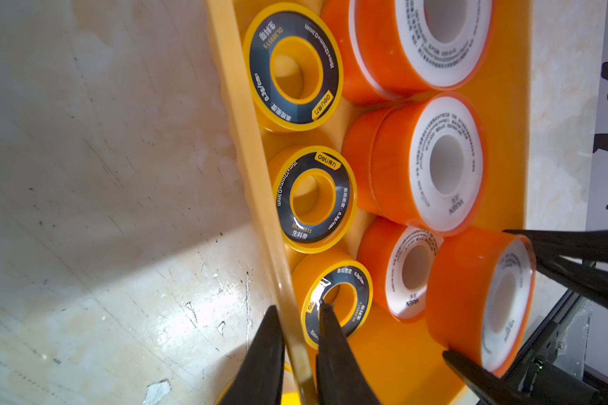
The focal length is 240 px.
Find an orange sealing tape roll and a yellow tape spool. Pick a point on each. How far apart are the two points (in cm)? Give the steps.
Orange sealing tape roll: pixel (481, 280), depth: about 11.8 cm
Yellow tape spool: pixel (314, 187), depth: about 14.1 cm
Offset in the image plane: about 9.3 cm
Depth offset = 14.1 - 11.8 = 2.3 cm
Distance = sqrt(offset in the image plane^2 + depth offset^2) = sqrt(9.3^2 + 2.3^2) = 9.6 cm
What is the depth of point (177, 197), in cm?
11.2
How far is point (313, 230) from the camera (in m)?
0.13
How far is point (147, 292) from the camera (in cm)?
11.1
